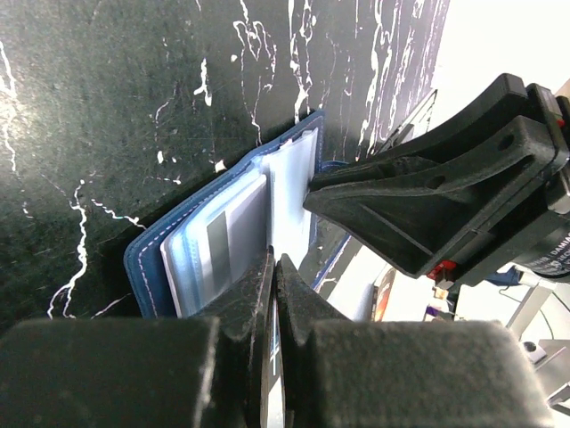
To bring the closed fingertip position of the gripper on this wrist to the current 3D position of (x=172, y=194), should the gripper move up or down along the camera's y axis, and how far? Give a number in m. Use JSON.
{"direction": "up", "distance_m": 0.027}

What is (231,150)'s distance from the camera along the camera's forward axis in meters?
0.151

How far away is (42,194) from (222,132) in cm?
7.2

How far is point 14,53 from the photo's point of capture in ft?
0.240

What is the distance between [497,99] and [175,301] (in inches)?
6.67

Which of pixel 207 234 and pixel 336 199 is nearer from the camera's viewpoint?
pixel 207 234

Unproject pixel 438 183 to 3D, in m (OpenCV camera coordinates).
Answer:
(0.076, -0.016, 0.166)

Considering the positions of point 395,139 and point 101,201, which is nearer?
point 101,201

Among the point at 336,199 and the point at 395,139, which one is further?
the point at 395,139

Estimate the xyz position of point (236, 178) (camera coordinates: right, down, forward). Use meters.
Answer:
(-0.018, -0.016, 0.147)

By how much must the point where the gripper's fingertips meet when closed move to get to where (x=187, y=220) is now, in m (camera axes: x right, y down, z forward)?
(-0.030, -0.017, -0.028)

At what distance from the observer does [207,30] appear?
119mm

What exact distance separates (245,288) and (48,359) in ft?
0.236

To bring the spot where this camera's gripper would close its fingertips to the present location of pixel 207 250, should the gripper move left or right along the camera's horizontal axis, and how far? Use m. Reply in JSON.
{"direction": "left", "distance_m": 0.025}

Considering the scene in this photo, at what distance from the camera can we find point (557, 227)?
0.482 feet

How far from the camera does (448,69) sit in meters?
0.640

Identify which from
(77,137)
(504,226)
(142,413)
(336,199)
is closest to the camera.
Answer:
(142,413)

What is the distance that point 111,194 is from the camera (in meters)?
0.104

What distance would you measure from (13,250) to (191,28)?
83 mm

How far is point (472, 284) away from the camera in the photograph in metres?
0.190

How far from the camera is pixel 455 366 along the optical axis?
0.032m

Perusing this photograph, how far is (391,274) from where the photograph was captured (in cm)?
81.2

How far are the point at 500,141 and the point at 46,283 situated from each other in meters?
0.172

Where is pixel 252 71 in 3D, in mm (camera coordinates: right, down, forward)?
(-11, -62, 148)

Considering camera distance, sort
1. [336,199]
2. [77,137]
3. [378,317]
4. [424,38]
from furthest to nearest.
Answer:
[378,317] > [424,38] > [336,199] > [77,137]

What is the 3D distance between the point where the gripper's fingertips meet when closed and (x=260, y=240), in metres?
0.030

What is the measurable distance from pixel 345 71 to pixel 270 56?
0.337 ft
